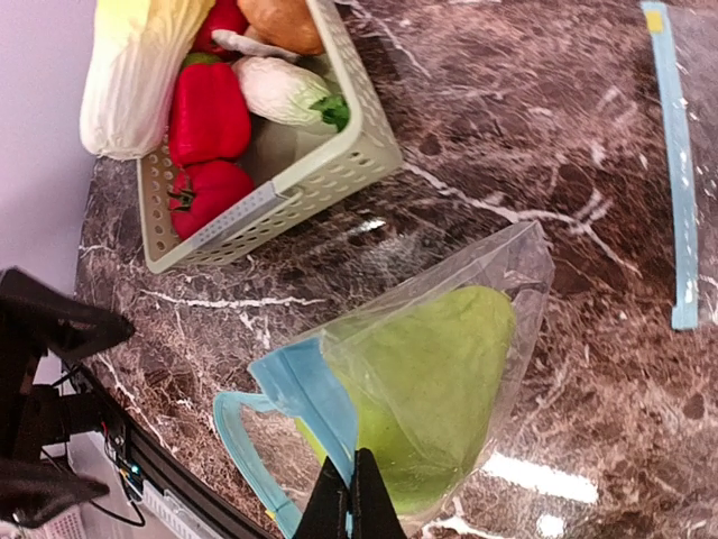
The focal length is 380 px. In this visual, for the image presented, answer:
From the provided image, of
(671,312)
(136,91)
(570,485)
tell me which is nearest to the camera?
(671,312)

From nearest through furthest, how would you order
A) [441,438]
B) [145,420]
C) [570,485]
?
1. [441,438]
2. [570,485]
3. [145,420]

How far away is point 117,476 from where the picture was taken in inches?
18.68

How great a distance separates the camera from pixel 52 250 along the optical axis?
55.7cm

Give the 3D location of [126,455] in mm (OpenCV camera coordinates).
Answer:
(-318, 264, 443)

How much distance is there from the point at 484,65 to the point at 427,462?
0.25m

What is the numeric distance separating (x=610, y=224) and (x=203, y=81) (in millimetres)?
306

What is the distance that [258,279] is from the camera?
0.33 metres

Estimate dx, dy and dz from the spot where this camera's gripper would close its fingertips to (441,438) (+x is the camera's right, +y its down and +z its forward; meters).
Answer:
(0.027, -0.002, 0.011)

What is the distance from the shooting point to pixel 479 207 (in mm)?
236

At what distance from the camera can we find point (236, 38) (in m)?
0.26

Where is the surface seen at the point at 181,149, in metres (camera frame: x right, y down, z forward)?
(-0.131, -0.094, 0.271)

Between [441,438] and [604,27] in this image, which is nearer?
[441,438]

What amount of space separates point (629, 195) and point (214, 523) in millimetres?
489

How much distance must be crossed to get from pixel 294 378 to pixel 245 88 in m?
0.27

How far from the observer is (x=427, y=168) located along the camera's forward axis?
255 mm

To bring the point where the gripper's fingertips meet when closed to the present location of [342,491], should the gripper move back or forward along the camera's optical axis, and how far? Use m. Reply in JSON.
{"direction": "back", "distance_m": 0.020}

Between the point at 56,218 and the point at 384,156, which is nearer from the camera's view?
the point at 384,156

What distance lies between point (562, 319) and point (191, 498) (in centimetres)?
42.9

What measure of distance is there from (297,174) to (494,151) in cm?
12.9

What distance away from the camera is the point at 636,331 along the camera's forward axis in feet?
0.59

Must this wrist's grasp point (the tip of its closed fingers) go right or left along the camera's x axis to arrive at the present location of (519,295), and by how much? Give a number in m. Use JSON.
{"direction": "right", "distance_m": 0.103}

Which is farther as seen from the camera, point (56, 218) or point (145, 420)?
point (56, 218)

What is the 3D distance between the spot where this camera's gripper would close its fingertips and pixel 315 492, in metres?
0.02

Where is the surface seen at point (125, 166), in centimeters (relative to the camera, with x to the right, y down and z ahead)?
(-32.7, -15.1, 48.4)

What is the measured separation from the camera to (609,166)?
19.3cm

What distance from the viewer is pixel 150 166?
308 millimetres
